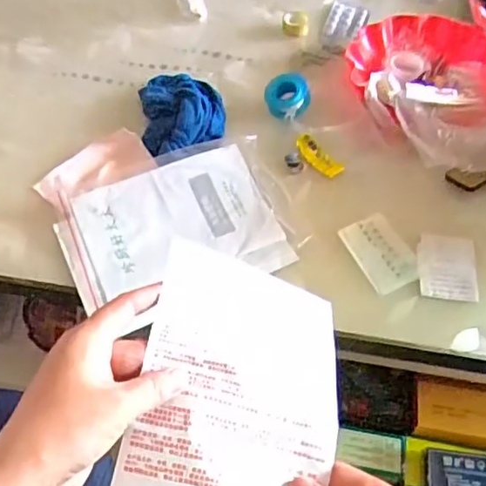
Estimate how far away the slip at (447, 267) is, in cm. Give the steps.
Edge pixels: (447, 236), (447, 300)
Real span ≈ 6.3 cm
Span in pixels = 300 - 236 = 64 px
Focal length ≈ 580 px
Distance from the camera = focal length * real span / span in pixels = 580 * 6.3 / 64 = 57.1 cm
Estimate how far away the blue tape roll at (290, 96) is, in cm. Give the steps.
Edge pixels: (263, 96), (310, 96)
Real span ≈ 5.7 cm
Span in pixels = 310 - 263 = 47 px
Distance from the camera = focal length * real span / span in pixels = 580 * 5.7 / 47 = 70.3 cm
